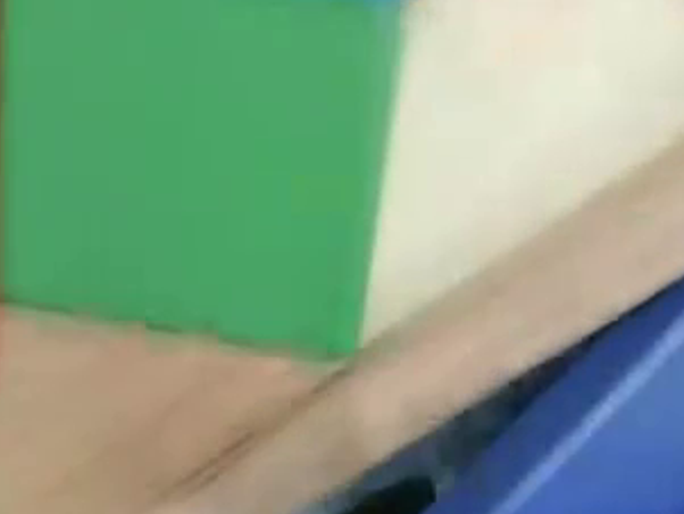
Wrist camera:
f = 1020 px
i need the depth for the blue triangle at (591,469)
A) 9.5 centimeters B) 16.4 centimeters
A)
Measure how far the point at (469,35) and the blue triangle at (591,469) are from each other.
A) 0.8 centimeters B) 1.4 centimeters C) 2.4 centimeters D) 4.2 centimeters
D)
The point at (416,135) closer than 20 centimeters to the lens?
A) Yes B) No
A)
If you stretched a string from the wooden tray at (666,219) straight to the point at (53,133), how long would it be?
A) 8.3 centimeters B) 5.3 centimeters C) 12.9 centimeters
B)
